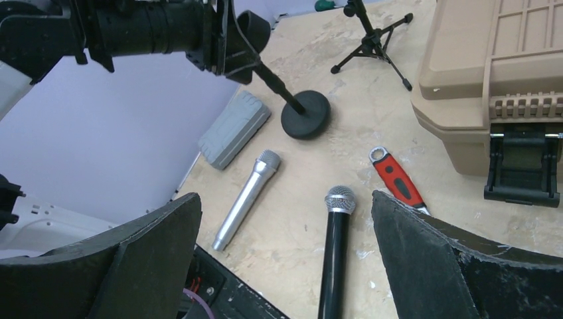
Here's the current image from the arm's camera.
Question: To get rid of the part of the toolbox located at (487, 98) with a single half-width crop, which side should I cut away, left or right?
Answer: Right

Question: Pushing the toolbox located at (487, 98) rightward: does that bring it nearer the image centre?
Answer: No

